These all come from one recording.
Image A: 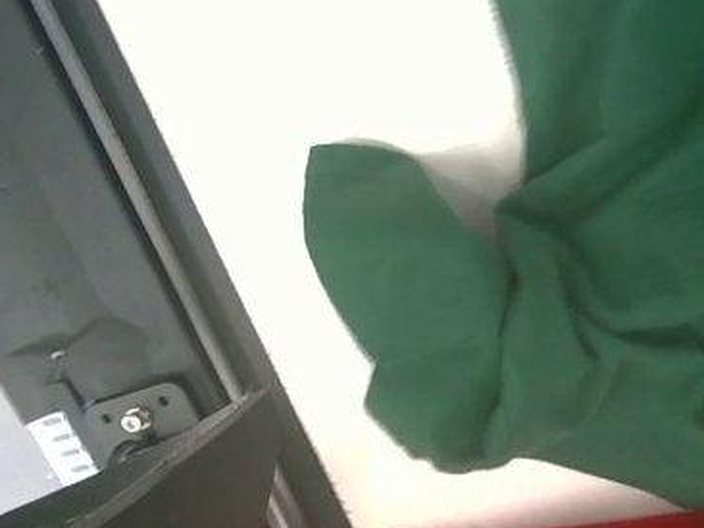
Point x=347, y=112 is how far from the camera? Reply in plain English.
33.7 cm from the camera.
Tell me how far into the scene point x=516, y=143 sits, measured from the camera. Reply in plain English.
31.6 cm.
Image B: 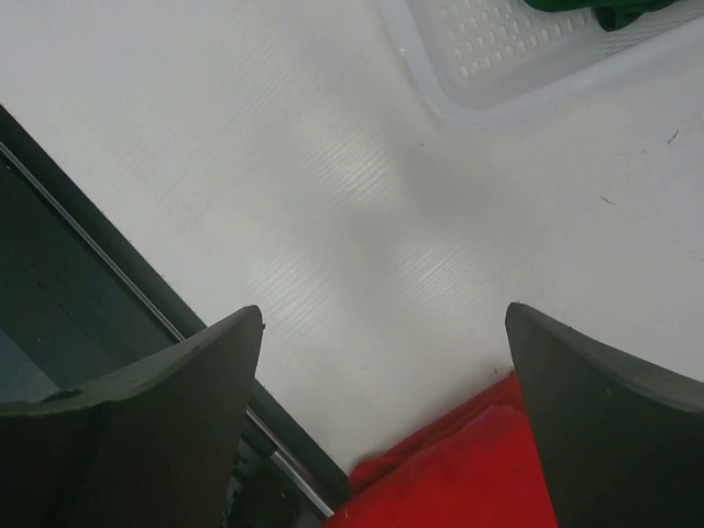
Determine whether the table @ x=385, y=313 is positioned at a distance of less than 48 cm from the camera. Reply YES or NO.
YES
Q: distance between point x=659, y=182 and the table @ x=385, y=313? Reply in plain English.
~24.8 cm
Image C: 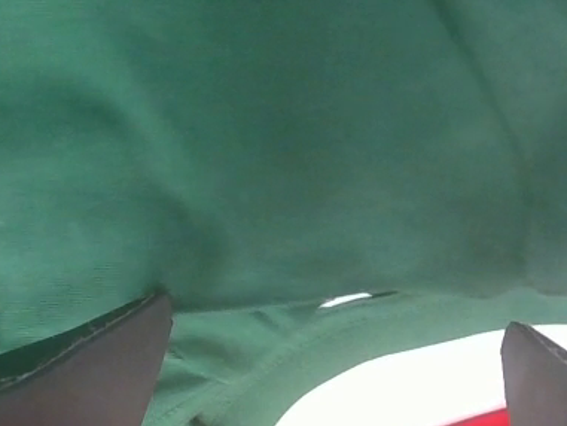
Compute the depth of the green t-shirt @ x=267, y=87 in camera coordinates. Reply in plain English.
Estimated at 12.6 cm.
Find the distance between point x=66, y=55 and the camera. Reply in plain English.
Looks like 12.0 cm.
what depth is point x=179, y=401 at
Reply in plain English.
About 18.3 cm.
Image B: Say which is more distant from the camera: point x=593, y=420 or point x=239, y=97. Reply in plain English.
point x=239, y=97
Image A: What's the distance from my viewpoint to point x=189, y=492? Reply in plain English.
That's 11.0 cm.
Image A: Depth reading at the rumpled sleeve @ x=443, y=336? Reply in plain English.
Depth: 32.6 cm.
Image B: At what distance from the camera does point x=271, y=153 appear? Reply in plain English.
Approximately 36.2 cm.
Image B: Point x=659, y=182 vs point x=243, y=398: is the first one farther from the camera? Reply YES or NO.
YES
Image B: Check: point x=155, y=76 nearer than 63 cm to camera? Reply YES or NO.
YES
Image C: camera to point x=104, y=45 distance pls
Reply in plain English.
I'd estimate 11.9 cm.
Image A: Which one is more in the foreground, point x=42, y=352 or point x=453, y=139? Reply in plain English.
Point x=453, y=139 is nearer the lens.
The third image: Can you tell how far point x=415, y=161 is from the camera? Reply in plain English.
Around 13.6 cm.
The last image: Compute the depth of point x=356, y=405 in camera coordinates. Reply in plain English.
Somewhere near 20.4 cm.
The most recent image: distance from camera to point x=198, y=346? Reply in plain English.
17.0 cm.
